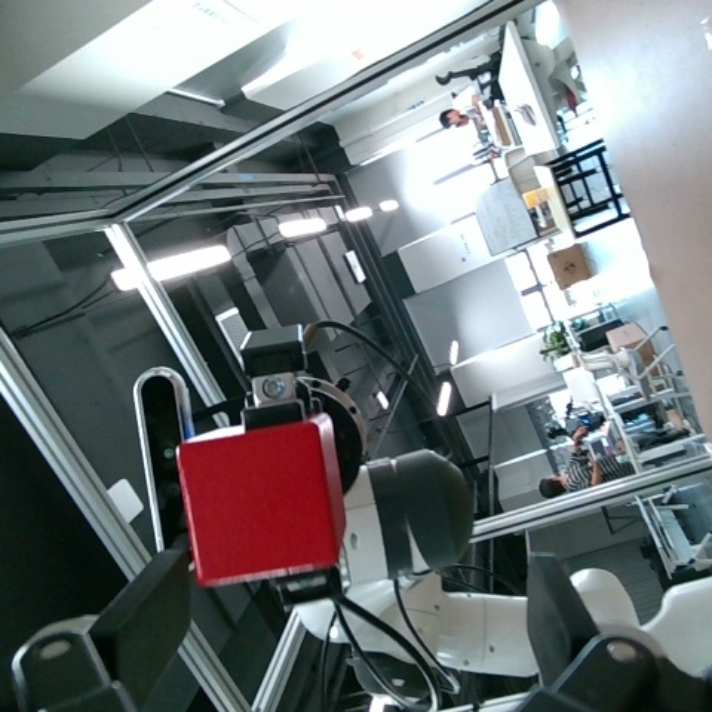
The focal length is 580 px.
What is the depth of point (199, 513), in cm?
22.9
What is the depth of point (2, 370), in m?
1.02
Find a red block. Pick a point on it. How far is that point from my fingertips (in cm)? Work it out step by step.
Where the fingertips would meet: pixel (365, 567), depth ≈ 16.4 cm
Red block: pixel (261, 493), depth ≈ 22.9 cm
Forward = object depth - fingertip depth = 22.9 - 16.4 = 6.5 cm
Right of the fingertips ≈ -4.5 cm
Down from the fingertips ≈ -0.6 cm
Straight-line distance = sqrt(forward^2 + right^2 + down^2) = sqrt(6.5^2 + (-4.5)^2 + (-0.6)^2) = 7.9 cm
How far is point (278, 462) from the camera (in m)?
0.23
